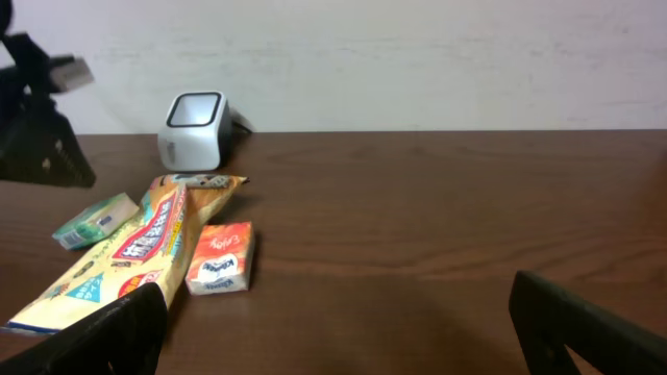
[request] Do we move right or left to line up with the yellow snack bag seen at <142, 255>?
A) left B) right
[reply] A)
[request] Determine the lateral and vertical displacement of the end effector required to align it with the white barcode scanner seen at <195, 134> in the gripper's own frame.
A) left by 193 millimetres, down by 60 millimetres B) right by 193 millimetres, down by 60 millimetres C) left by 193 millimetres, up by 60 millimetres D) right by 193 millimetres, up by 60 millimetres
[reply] A)
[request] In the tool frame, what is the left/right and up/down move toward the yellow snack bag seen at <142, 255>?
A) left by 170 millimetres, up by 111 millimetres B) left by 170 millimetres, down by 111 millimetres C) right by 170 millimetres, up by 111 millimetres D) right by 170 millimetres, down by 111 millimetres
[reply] B)
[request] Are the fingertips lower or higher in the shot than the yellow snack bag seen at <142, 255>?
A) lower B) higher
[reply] A)
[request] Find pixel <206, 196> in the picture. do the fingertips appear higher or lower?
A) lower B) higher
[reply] A)
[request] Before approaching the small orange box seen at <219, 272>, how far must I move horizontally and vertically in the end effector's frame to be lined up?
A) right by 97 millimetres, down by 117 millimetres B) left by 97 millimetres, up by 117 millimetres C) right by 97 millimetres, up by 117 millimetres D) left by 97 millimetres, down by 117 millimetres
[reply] D)
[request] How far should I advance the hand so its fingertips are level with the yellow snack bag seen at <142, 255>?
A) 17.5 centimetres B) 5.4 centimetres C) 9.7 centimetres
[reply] A)
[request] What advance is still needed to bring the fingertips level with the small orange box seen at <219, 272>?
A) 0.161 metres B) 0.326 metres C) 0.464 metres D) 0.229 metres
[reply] A)
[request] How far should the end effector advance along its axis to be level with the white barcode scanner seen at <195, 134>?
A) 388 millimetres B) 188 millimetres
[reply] A)
